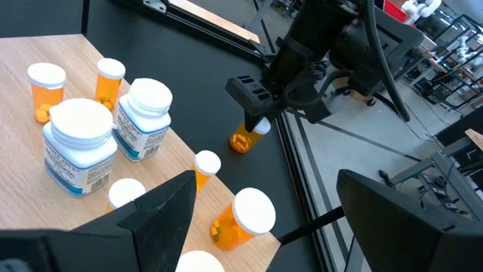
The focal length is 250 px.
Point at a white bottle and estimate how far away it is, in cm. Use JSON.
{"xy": [143, 119], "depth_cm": 23.4}
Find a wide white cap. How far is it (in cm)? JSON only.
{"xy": [126, 190], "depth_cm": 18.6}
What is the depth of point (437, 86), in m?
4.891
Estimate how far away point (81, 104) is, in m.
0.187
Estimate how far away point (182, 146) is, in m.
0.319
